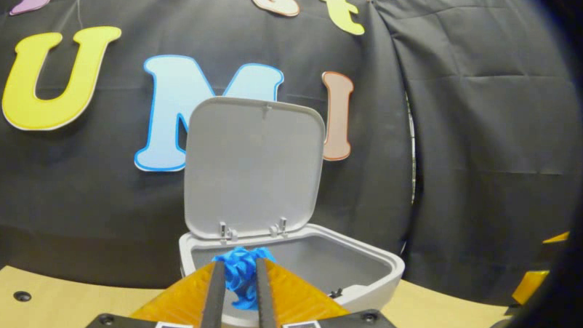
How far does the camera sit from the crumpled paper at <240, 274> (mm)? Roughly is fine. Answer in a sentence.
The crumpled paper at <240, 274> has a depth from the camera of 133 millimetres.
How far does the surface at <308, 156> lie from the point of view of this shot (mm)? Roughly is fine. Answer in a sentence.
The distance from the camera to the surface at <308, 156> is 366 millimetres.
Depth-wise, which is further back, the surface at <208, 258> or the surface at <77, 248>? Answer in a sentence.
Comparing how far the surface at <208, 258> and the surface at <77, 248> are from the camera, the farther is the surface at <77, 248>.
Could you tell me how far apart the surface at <382, 54> and the crumpled paper at <240, 274> really are (mm)? Roughly is fine. Answer in a sentence.
Measured point to point, the surface at <382, 54> and the crumpled paper at <240, 274> are 1145 millimetres apart.
The surface at <402, 155> is how far from the camera (mm)? Roughly is fine. Answer in a sentence.
In this image, the depth of the surface at <402, 155> is roughly 950 millimetres.
